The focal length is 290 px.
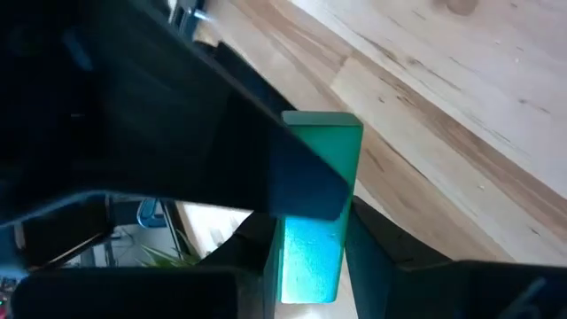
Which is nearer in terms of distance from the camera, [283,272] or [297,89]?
[283,272]

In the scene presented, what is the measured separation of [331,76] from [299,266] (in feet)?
0.738

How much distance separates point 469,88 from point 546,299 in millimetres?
199

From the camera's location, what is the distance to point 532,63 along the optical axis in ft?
0.564

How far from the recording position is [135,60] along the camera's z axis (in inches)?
2.12

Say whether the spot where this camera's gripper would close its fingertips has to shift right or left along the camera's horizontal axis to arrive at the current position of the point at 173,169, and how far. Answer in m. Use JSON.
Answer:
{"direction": "left", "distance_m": 0.034}

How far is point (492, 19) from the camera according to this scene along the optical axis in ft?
0.618

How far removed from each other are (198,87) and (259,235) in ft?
0.129

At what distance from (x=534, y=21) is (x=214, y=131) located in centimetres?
21.5

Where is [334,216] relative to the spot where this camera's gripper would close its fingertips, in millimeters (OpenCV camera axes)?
(4, -4, -29)

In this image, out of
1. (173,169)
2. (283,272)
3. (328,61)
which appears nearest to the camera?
(173,169)

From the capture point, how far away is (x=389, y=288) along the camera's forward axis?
0.203ft

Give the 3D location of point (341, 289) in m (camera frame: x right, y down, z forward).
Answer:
(0.053, 0.120, 0.269)

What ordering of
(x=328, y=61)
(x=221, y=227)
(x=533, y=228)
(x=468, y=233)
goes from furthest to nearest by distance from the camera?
(x=221, y=227), (x=328, y=61), (x=468, y=233), (x=533, y=228)

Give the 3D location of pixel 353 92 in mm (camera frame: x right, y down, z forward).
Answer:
(64, -65, 267)

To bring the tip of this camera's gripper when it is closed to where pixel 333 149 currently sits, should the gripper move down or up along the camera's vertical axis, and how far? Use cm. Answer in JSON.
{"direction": "up", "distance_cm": 2.3}

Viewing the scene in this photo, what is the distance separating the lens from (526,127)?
0.173 m

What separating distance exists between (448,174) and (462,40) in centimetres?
9.5

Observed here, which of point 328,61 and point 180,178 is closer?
point 180,178

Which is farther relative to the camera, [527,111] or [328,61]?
[328,61]

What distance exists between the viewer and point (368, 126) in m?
0.254

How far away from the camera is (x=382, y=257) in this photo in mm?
65

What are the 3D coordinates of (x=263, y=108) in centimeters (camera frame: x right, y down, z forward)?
(-0.5, -1.1, 6.2)

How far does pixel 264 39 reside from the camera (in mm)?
373

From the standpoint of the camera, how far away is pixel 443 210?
0.675 ft

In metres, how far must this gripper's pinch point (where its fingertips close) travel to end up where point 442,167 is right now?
0.144

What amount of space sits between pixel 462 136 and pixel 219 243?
354 mm
